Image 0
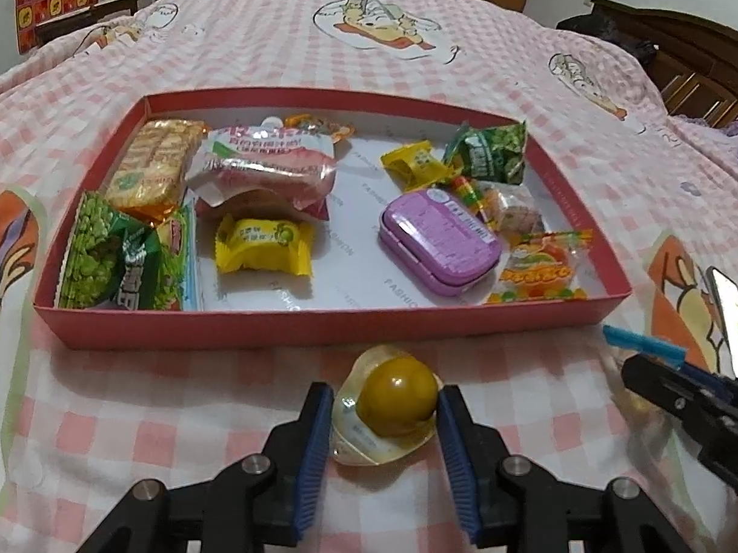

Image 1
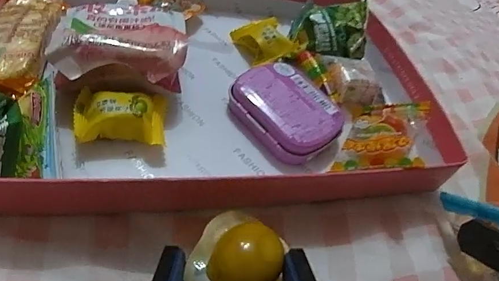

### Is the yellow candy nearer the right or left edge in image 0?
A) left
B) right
A

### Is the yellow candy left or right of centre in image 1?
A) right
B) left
B

